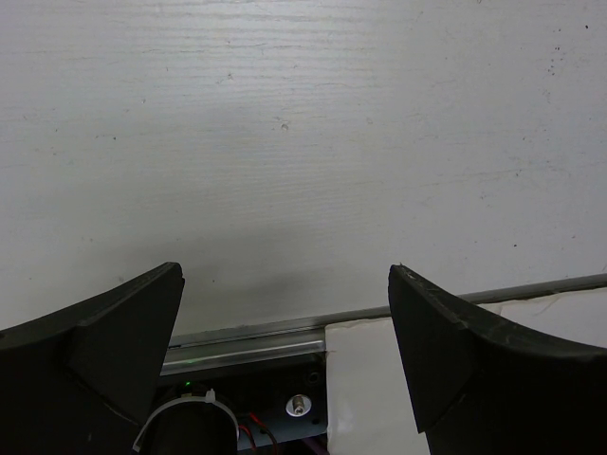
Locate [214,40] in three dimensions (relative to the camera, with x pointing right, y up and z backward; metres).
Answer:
(-0.045, 0.105, -0.203)

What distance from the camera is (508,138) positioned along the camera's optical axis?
9.89 inches

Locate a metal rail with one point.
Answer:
[248, 341]

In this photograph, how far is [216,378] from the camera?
0.862 feet

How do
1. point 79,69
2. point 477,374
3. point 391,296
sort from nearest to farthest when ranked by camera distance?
point 477,374, point 391,296, point 79,69

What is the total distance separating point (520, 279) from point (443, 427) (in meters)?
0.237

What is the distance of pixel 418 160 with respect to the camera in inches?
9.63

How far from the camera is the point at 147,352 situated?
0.380 feet

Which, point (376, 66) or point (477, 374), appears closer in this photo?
point (477, 374)

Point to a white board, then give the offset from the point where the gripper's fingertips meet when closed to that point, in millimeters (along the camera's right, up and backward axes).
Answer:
[380,379], offset (71, -99, -140)

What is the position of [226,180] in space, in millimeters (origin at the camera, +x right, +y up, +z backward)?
(-43, 31, -227)

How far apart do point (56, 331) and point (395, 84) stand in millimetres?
217

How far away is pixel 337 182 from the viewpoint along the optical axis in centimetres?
23.9

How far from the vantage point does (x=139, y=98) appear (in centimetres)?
20.6

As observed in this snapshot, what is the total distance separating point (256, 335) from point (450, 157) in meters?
0.180

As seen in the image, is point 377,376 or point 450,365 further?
point 377,376

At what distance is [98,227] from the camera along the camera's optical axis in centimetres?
22.3

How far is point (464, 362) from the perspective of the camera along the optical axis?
84 mm

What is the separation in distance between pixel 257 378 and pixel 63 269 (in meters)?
0.148
